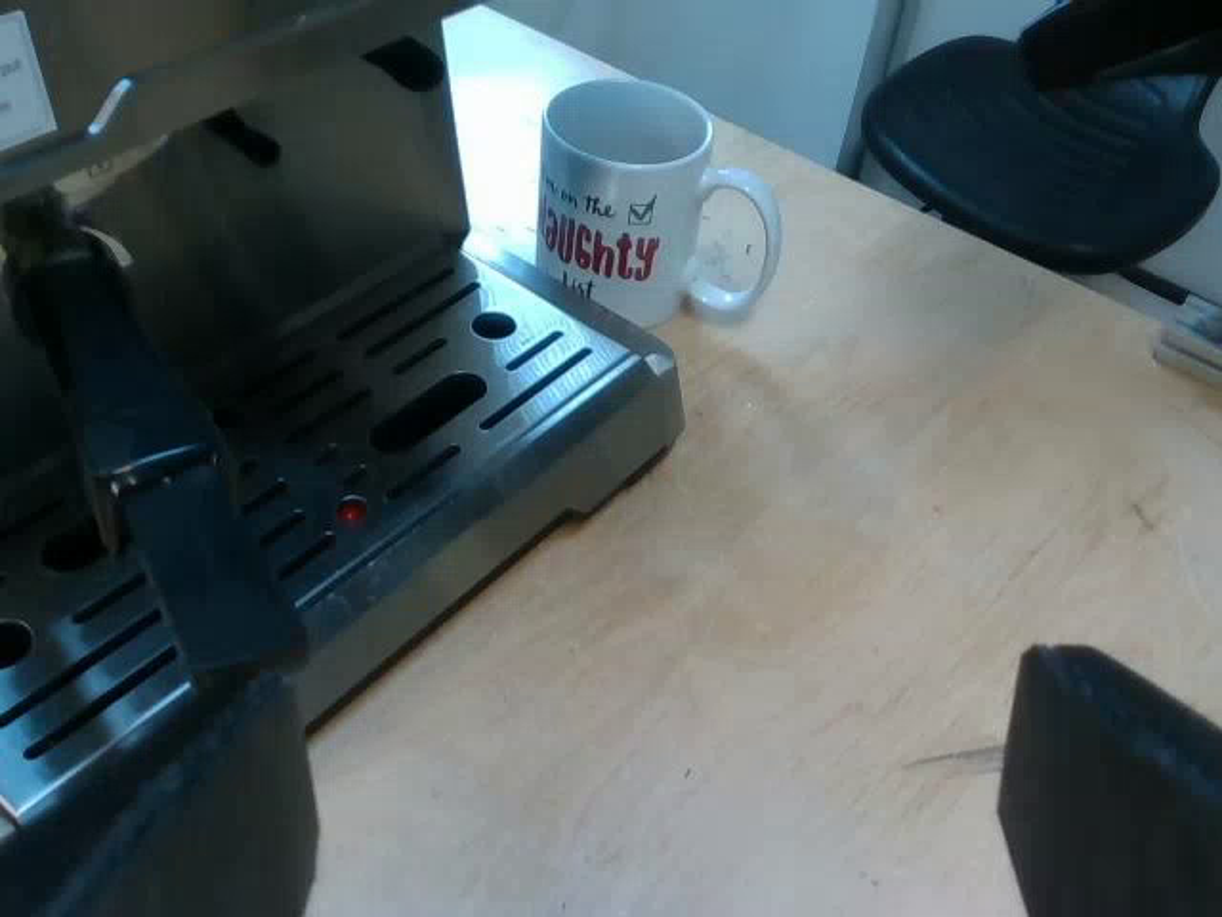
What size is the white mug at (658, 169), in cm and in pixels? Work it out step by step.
Actual size: about 11.4 cm
Opposite edges: (658, 85), (658, 321)
Size in pixels = 321 - 85 = 236 px
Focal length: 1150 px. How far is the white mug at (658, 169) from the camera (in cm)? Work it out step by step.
Depth = focal length * actual size / size in pixels = 1150 * 11.4 / 236 = 55.6 cm
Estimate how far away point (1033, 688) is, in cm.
11.2
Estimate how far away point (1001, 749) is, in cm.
43.2
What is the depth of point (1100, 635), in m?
0.475
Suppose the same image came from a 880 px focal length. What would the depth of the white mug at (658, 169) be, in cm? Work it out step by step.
Depth = focal length * actual size / size in pixels = 880 * 11.4 / 236 = 42.5 cm
